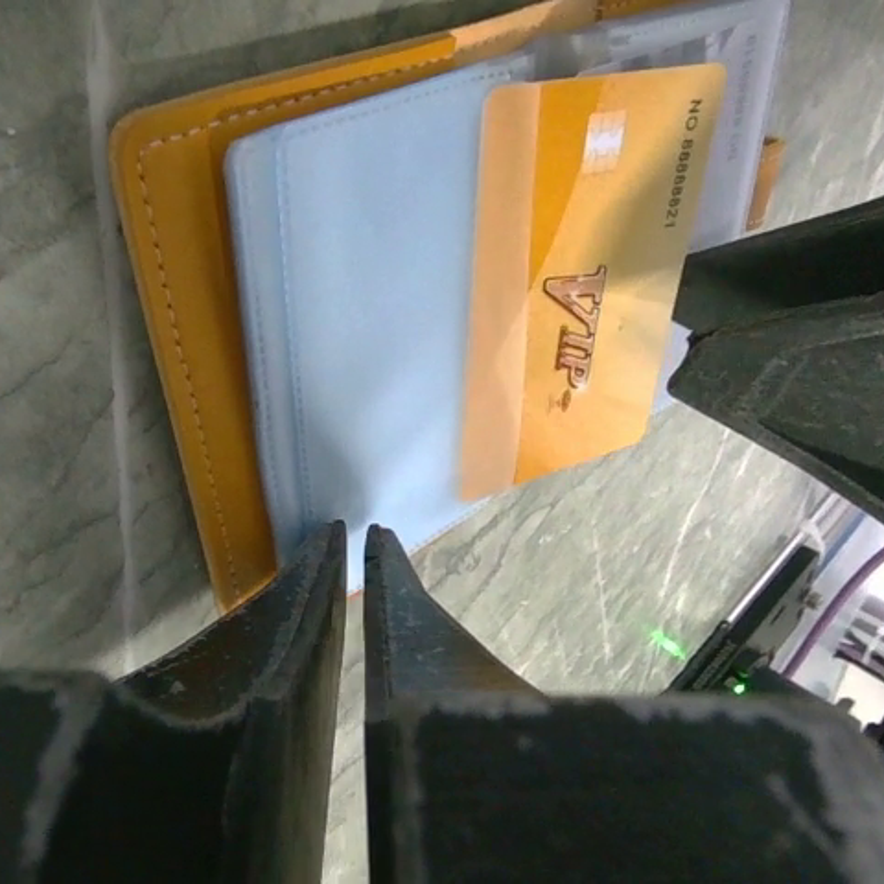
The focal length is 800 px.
How far in front of the tool tip does the card holder at (352, 179) sit along the approach axis, ignoring sideways offset?

About 2.3 cm, forward only.

